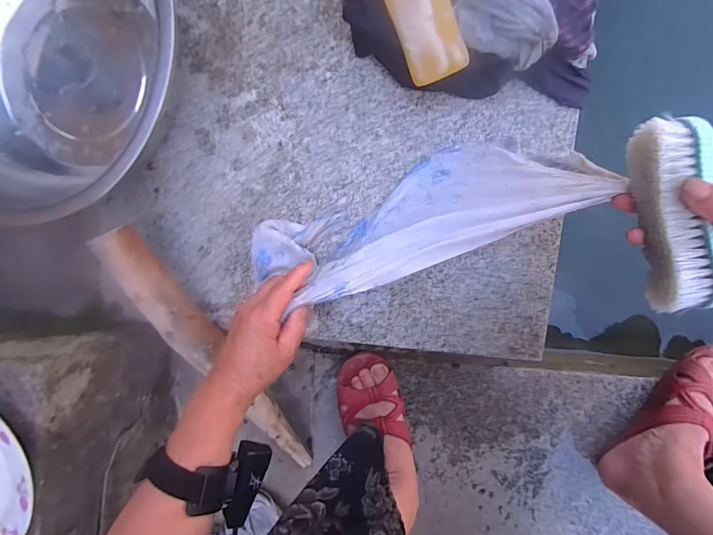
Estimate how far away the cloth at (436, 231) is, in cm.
41.9
